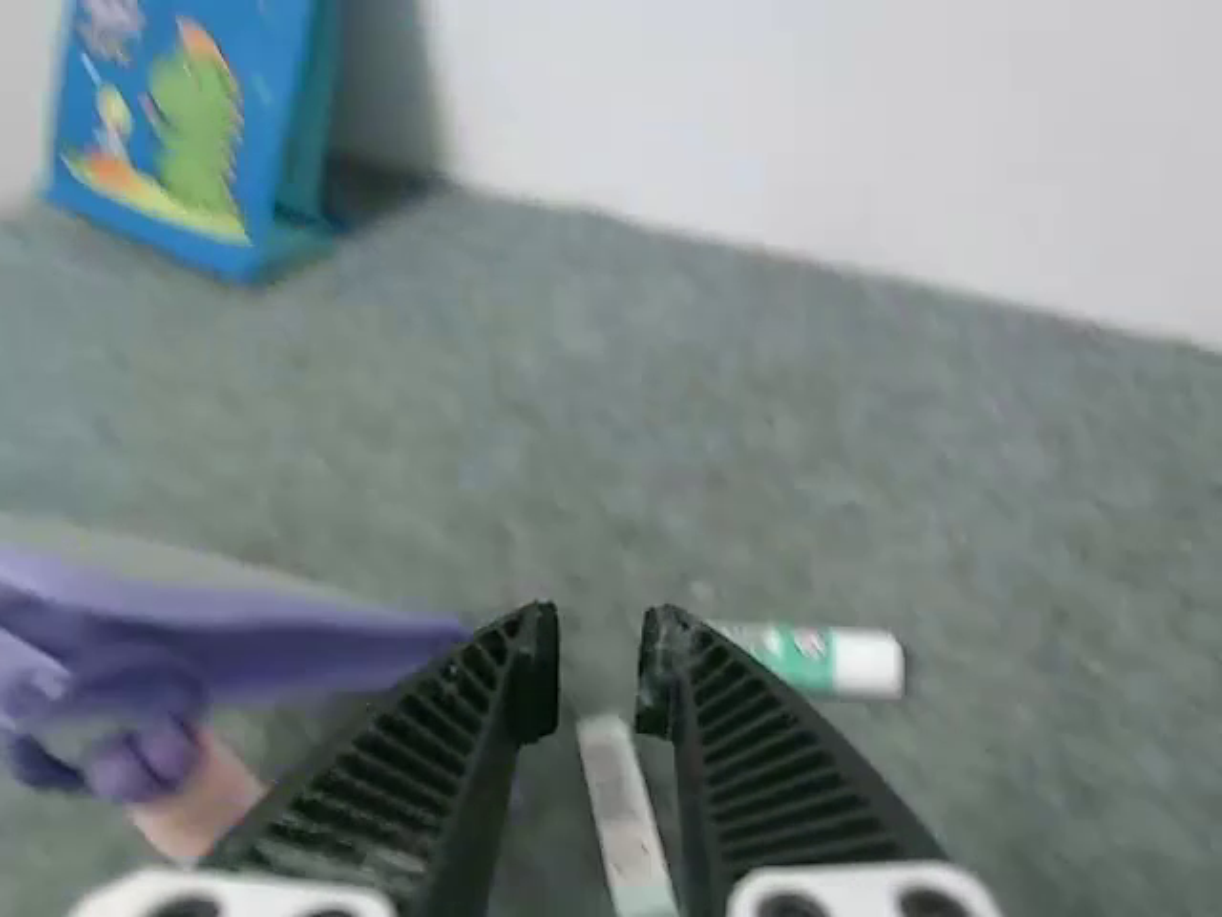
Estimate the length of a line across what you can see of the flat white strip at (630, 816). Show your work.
Physical size ≈ 1.7 cm
Edge pixels: (596, 824), (654, 811)
Size in the image = √((654 - 596)² + (824 - 811)²) = 59 px
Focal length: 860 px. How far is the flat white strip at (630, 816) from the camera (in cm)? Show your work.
Distance = focal length × physical size / size in the image = 860 × 1.7 / 59 = 24.8 cm
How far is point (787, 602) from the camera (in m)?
0.321
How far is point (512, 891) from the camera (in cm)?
25.4
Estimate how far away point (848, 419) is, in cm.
38.8
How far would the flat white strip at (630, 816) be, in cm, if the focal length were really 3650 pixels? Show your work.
Distance = focal length × physical size / size in the image = 3650 × 1.7 / 59 = 105.2 cm
